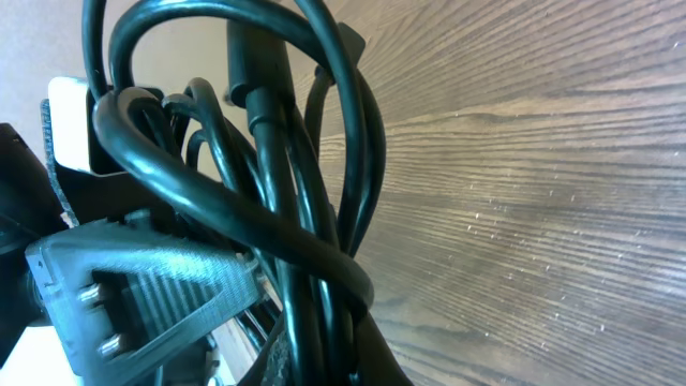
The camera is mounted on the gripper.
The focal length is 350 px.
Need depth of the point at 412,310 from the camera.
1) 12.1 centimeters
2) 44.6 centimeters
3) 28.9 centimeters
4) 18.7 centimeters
3) 28.9 centimeters
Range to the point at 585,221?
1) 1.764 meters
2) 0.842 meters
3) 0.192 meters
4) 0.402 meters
3) 0.192 meters
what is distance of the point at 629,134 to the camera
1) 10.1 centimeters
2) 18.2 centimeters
2) 18.2 centimeters
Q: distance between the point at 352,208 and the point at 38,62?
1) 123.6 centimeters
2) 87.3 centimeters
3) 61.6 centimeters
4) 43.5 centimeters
2) 87.3 centimeters
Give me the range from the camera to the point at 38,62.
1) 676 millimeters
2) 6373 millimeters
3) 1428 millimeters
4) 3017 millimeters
1) 676 millimeters
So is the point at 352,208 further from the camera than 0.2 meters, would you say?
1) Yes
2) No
2) No
